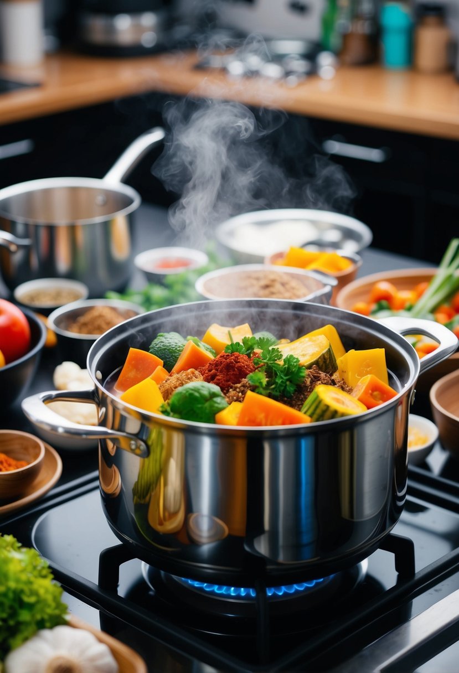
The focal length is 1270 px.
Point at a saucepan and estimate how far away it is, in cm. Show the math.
Location: (251, 467)
Opposite edges: (32, 420), (406, 444)
Span in pixels = sqrt((406 - 32)**2 + (444 - 420)**2) = 375 px
Actual span ~ 28.3 cm
Distance from the camera = focal length * actual span / span in pixels = 1270 * 28.3 / 375 = 95.8 cm
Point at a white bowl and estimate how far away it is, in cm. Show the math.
Location: (46, 289)
Opposite edges: (14, 296), (88, 289)
Span in pixels = sqrt((88 - 14)**2 + (296 - 289)**2) = 74 px
Actual span ~ 8.8 cm
Distance from the camera = focal length * actual span / span in pixels = 1270 * 8.8 / 74 = 151.0 cm
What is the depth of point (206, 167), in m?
1.593
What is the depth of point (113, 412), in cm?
96.6
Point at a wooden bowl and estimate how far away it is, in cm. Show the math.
Location: (338, 274)
Opposite edges: (265, 258), (356, 274)
Span in pixels = sqrt((356 - 265)**2 + (274 - 258)**2) = 92 px
Actual span ~ 10.8 cm
Distance from the camera = focal length * actual span / span in pixels = 1270 * 10.8 / 92 = 149.1 cm
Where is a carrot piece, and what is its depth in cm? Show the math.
Location: (268, 412)
Opposite edges: (241, 408), (310, 418)
Span in pixels = sqrt((310 - 241)**2 + (418 - 408)**2) = 70 px
Actual span ~ 5.4 cm
Distance from the camera = focal length * actual span / span in pixels = 1270 * 5.4 / 70 = 98.0 cm
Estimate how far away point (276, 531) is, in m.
0.943
